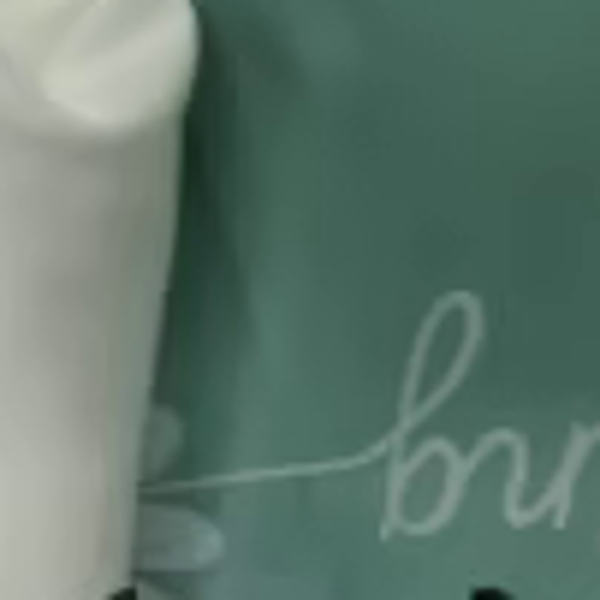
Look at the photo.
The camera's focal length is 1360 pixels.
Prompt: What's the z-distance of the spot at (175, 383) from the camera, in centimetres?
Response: 25.8 cm.

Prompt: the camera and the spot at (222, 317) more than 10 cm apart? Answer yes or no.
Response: Yes.

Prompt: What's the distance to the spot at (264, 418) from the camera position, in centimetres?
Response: 24.8 cm.

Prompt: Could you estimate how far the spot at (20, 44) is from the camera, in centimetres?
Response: 22.8 cm.

